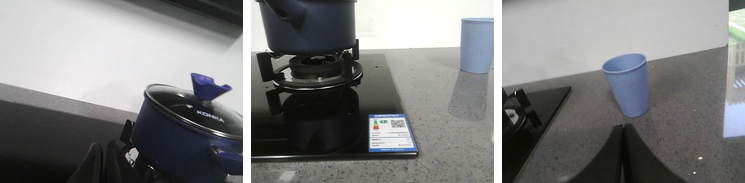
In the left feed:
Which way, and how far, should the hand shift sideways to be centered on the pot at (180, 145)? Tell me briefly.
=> 0.100m right, approximately.
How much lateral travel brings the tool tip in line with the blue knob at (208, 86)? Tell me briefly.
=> About 0.149m right.
